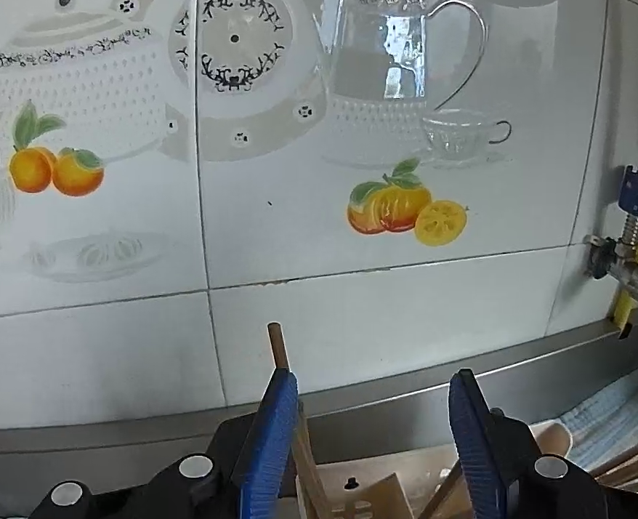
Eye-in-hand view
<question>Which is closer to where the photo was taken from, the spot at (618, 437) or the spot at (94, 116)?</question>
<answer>the spot at (94, 116)</answer>
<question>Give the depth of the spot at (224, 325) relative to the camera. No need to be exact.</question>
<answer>32 cm</answer>
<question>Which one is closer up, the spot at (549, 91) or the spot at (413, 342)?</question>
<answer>the spot at (549, 91)</answer>
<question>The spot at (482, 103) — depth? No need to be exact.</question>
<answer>30 cm</answer>
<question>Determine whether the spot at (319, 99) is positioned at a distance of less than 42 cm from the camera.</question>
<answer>yes</answer>
